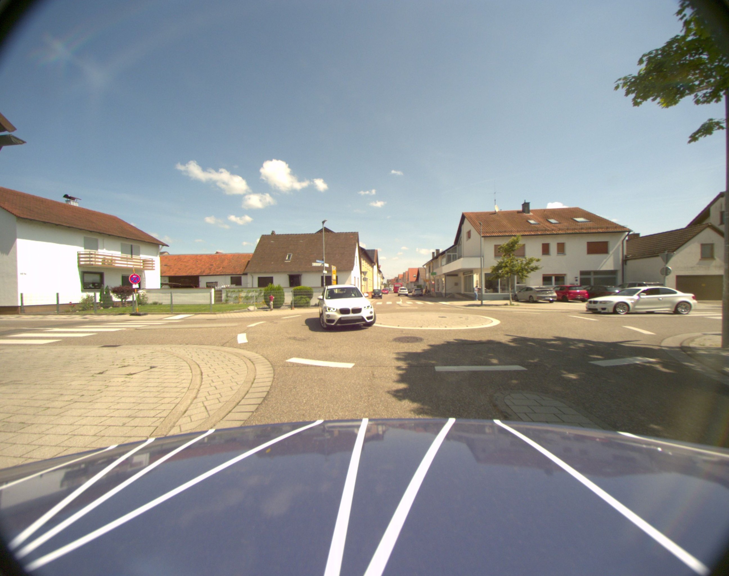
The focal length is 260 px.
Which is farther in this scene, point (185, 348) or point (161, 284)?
point (161, 284)

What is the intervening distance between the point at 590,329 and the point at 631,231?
23348mm

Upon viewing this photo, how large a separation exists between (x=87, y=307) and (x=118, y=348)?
1625cm

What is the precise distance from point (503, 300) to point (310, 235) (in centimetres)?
2275

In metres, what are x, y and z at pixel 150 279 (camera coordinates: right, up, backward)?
(-21.19, 1.16, -25.14)

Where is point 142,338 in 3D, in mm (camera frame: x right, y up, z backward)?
(-7784, -1665, -8918)

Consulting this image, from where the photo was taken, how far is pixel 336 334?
29.3 ft

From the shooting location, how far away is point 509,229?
27.2 metres

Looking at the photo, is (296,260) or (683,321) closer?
(683,321)

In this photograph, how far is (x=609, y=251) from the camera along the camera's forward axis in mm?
25150

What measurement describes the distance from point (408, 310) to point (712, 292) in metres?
25.8

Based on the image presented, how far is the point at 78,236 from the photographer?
19.3m

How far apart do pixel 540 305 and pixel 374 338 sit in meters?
19.3

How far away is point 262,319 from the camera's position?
14455mm

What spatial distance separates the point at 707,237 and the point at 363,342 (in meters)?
31.4

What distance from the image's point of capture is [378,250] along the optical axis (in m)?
65.0

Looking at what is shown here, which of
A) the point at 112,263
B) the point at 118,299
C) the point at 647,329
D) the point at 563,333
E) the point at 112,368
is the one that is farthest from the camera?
the point at 118,299

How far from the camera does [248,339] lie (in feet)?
27.7

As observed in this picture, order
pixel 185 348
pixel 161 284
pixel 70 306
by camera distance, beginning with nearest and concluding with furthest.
pixel 185 348 → pixel 70 306 → pixel 161 284

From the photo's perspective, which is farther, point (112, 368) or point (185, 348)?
point (185, 348)

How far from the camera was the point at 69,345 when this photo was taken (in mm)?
8107

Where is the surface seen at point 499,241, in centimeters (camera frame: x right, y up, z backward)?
(1378, 503, -2634)

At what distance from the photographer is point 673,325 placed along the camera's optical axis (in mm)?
10672
